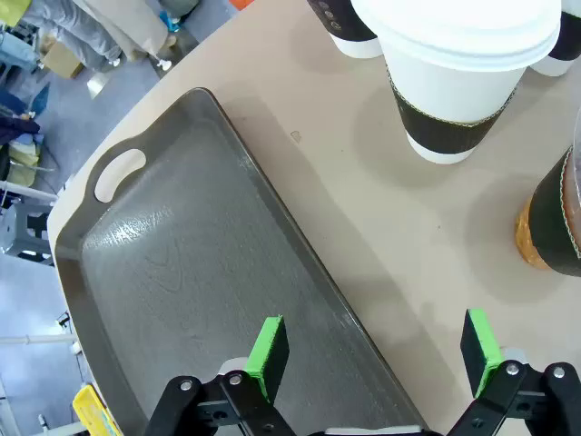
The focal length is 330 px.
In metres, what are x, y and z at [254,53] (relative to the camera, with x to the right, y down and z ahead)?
(-0.037, -0.177, 0.311)

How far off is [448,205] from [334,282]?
103 millimetres

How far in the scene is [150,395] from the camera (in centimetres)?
29.3

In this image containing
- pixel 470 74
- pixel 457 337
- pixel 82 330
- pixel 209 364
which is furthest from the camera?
pixel 82 330

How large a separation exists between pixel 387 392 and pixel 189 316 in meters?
0.185

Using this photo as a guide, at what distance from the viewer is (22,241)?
55.11 inches

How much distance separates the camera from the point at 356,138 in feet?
0.853

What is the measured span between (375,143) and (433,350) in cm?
16.6

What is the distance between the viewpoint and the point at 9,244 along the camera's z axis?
4.532ft

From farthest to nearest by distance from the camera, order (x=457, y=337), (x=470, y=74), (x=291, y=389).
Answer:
(x=291, y=389)
(x=457, y=337)
(x=470, y=74)

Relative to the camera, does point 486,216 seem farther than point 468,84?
Yes

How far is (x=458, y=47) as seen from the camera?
87mm

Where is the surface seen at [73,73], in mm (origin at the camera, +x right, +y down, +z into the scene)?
(-1676, -1159, 1972)

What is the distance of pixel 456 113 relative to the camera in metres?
0.139

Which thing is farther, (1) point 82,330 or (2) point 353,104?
(1) point 82,330

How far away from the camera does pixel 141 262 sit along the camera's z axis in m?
0.319

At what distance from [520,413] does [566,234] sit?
0.083 meters

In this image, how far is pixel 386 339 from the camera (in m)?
0.229

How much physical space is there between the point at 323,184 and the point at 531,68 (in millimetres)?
219

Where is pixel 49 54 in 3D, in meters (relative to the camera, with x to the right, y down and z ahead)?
(-1.746, -1.216, 1.695)

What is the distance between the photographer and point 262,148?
0.290 meters

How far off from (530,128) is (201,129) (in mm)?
305

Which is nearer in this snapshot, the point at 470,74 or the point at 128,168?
the point at 470,74
